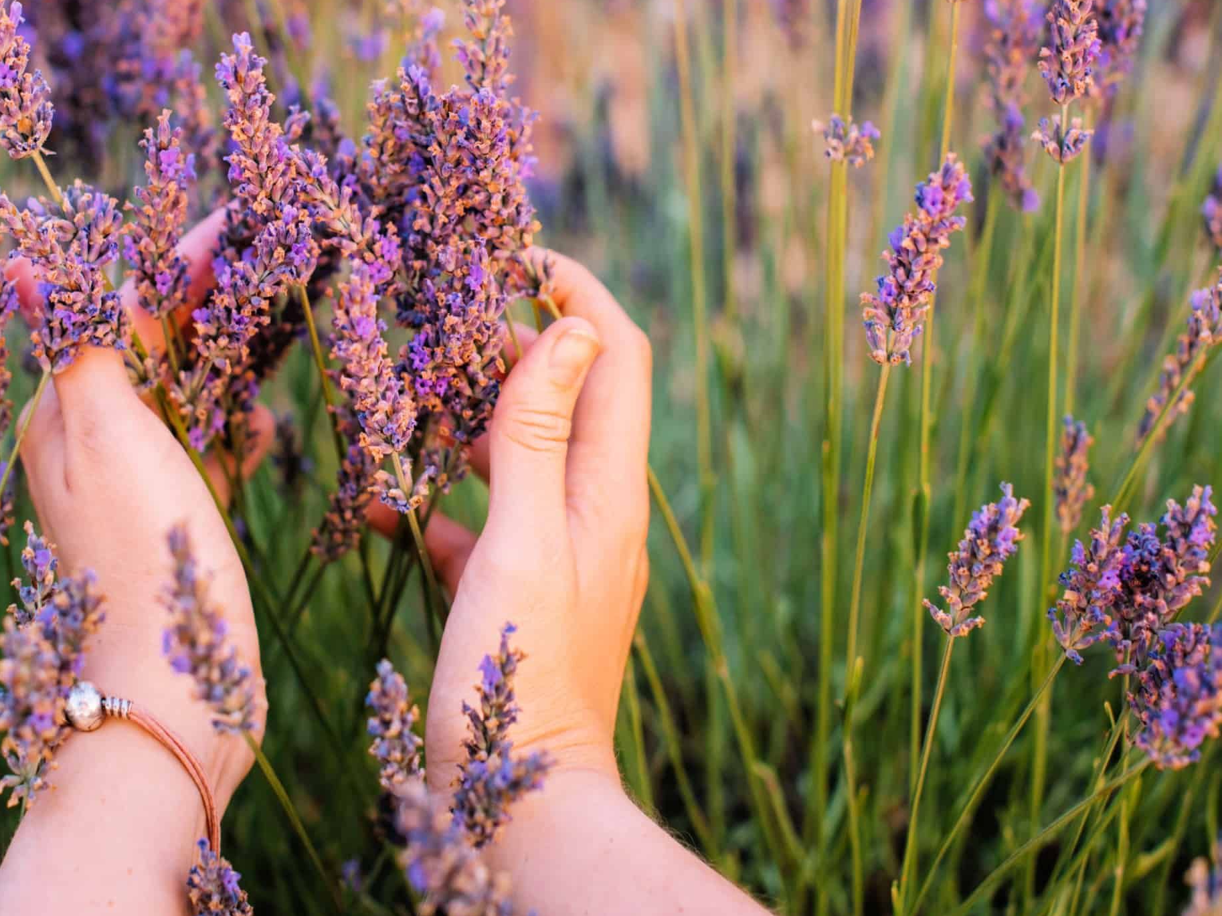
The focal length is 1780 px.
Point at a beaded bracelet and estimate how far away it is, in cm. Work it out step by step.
Location: (123, 708)
Opposite edges: (75, 684), (222, 838)
Span in pixels = sqrt((222 - 75)^2 + (838 - 684)^2) = 213 px
Physical span ≈ 5.7 cm
Distance from the camera = focal length * physical span / span in pixels = 1780 * 5.7 / 213 = 47.6 cm
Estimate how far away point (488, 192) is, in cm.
48.0
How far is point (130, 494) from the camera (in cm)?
49.0
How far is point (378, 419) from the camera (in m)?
0.46
